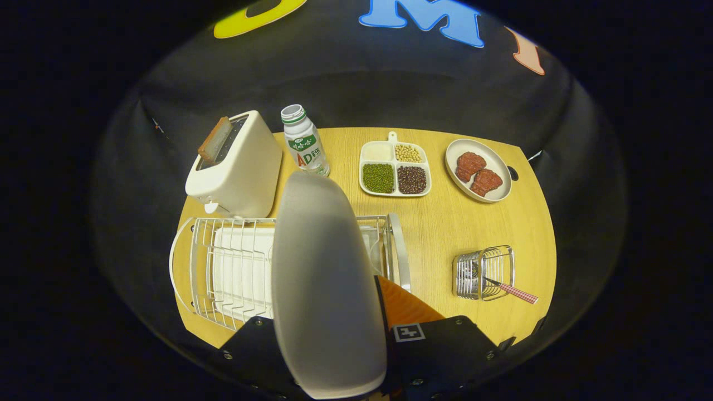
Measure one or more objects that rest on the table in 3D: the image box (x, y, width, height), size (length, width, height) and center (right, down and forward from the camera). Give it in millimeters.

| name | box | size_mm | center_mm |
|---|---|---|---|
| white bottle | [281, 104, 49, 72] | [52, 49, 194] | [-85, -102, 309] |

